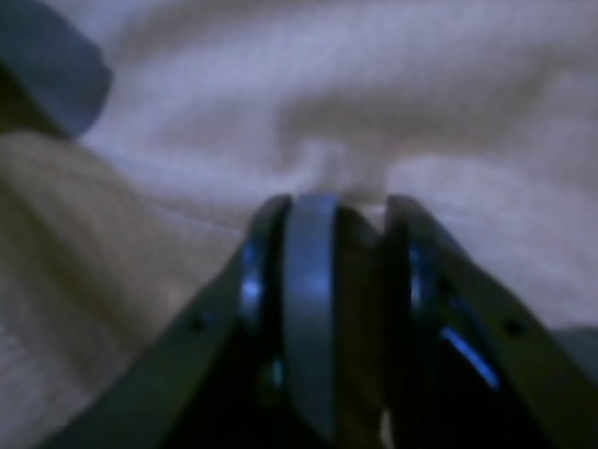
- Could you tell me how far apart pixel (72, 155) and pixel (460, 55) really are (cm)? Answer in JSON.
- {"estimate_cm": 7.9}
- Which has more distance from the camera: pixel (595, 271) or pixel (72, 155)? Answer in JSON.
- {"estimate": "pixel (72, 155)"}
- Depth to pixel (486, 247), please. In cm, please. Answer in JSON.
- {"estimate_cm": 10.8}
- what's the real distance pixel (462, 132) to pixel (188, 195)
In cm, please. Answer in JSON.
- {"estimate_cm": 5.4}
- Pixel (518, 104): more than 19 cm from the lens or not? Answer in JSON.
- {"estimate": false}
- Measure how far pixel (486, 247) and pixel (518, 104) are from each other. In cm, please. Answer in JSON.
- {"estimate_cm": 2.6}
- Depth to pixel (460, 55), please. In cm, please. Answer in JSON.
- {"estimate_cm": 10.8}
